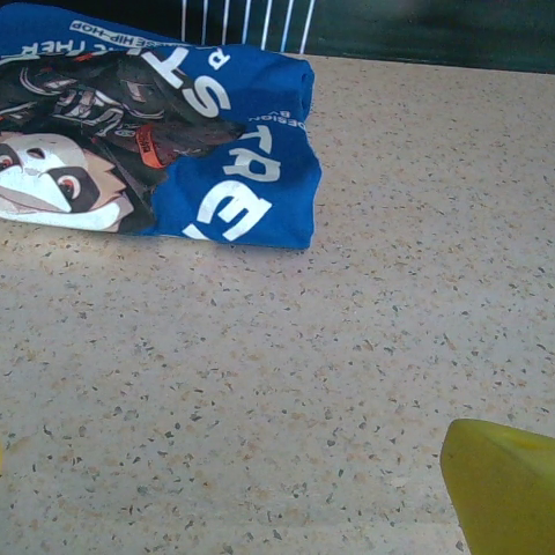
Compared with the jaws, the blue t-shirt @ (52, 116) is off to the left.
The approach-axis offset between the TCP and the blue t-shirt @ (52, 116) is 0.180 m.
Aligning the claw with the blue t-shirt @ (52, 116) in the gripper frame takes 0.089 m left and 0.041 m up.
